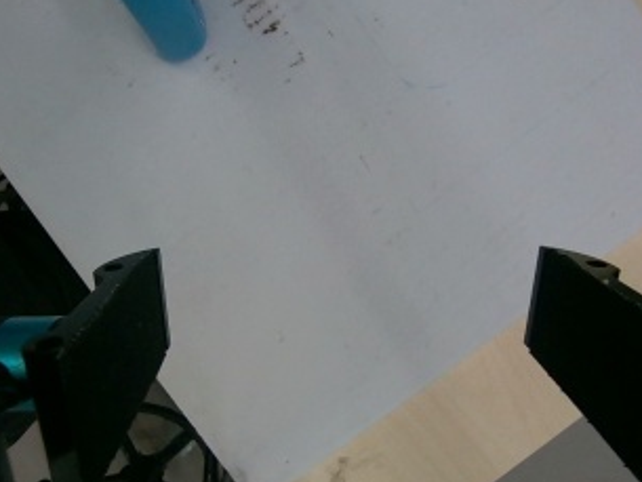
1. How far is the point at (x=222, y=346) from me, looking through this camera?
36.5 centimeters.
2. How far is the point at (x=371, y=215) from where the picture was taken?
37.5 centimeters.
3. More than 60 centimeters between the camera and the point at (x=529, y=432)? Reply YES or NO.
NO.
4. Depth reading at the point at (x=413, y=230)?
37.9 centimeters.
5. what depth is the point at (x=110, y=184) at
35.1 centimeters.
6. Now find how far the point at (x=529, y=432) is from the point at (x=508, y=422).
2.2 centimeters.
